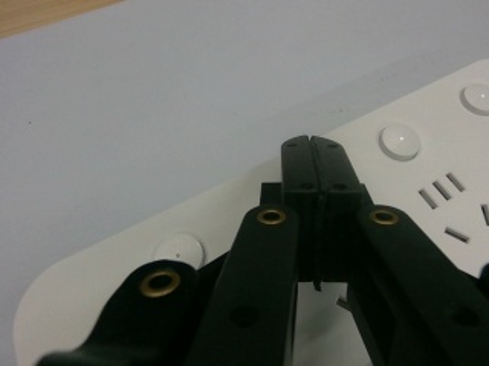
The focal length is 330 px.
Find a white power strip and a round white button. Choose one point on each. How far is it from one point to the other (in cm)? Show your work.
White power strip: pixel (477, 154), depth ≈ 12.1 cm
Round white button: pixel (399, 138), depth ≈ 12.2 cm
Offset across the image ≈ 2.9 cm
Depth offset = 12.2 - 12.1 = 0.1 cm
Distance = sqrt(offset across the image^2 + depth offset^2) = sqrt(2.9^2 + 0.1^2) = 2.9 cm
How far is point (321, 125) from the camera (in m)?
0.16
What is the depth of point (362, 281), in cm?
7.2
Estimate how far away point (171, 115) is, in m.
0.16
